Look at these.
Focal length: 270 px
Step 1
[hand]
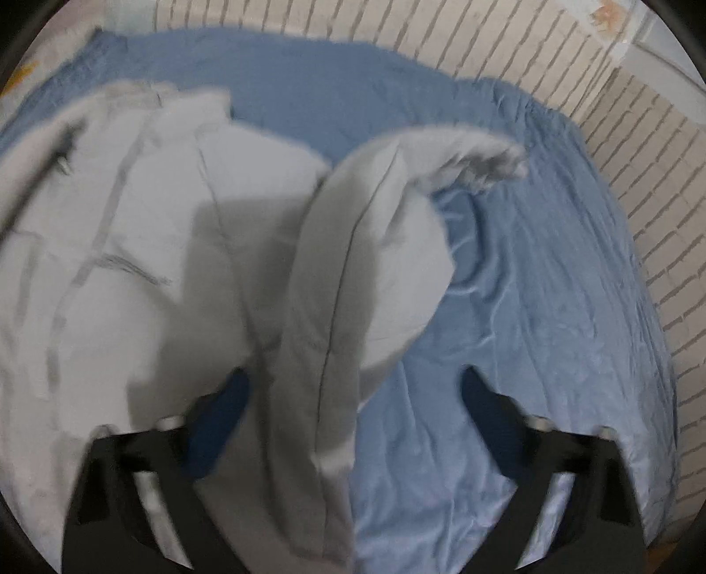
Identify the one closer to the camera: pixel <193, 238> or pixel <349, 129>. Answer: pixel <193, 238>
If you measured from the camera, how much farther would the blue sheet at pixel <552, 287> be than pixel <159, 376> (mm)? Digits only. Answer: 185
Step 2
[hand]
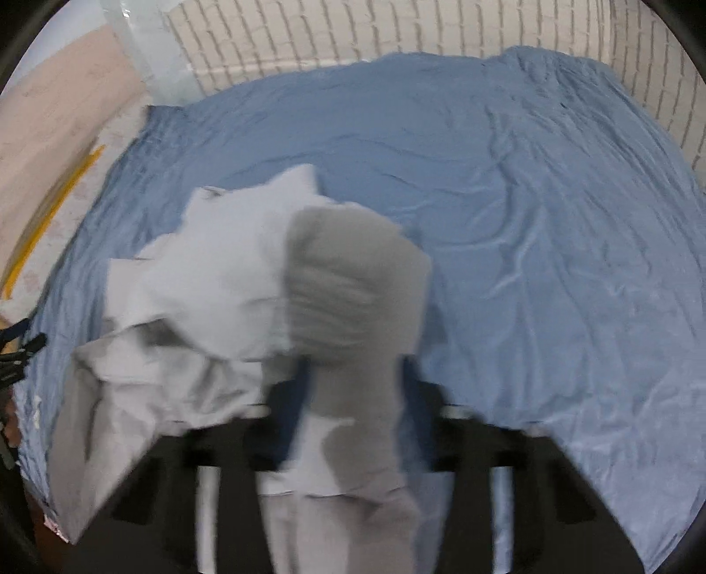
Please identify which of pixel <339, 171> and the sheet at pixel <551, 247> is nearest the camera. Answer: sheet at pixel <551, 247>
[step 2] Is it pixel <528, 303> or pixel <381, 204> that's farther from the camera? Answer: pixel <381, 204>
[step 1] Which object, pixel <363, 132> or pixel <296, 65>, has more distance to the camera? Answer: pixel <296, 65>
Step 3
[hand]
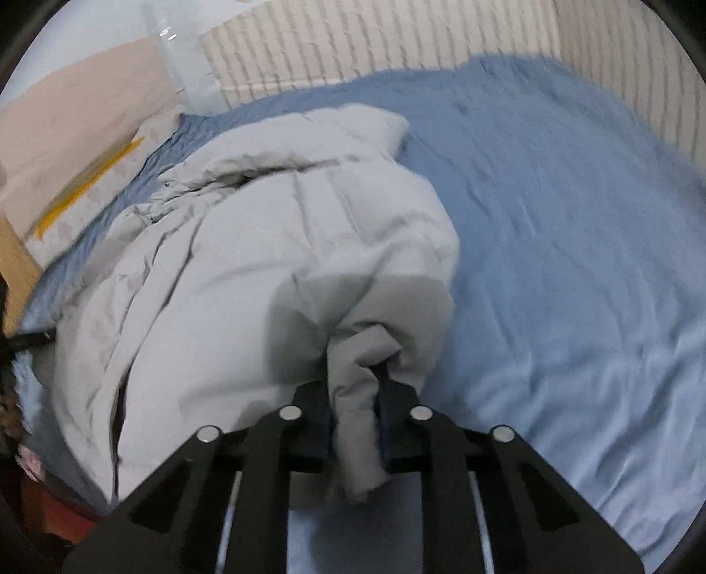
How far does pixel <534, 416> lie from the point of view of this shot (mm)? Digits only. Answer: 118
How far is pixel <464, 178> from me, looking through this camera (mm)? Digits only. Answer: 309
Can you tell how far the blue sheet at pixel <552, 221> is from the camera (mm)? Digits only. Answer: 218
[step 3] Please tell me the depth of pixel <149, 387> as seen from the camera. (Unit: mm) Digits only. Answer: 105
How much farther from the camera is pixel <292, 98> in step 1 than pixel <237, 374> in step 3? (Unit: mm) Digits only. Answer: 230
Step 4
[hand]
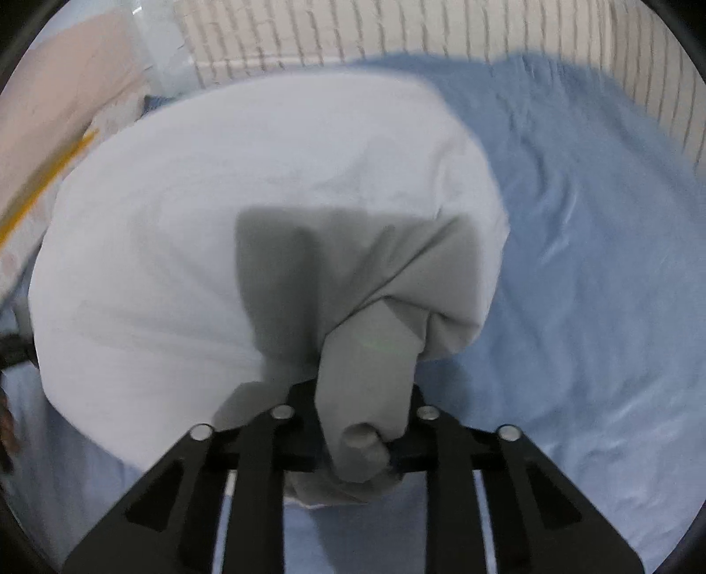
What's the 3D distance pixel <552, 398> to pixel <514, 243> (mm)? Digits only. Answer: 145
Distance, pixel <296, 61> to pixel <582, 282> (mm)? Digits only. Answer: 1141
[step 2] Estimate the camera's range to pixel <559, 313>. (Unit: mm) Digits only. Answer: 235
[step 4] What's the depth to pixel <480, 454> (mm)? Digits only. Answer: 59
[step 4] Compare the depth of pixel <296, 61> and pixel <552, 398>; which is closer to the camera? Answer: pixel <552, 398>
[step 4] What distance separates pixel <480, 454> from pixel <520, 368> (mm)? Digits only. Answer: 137
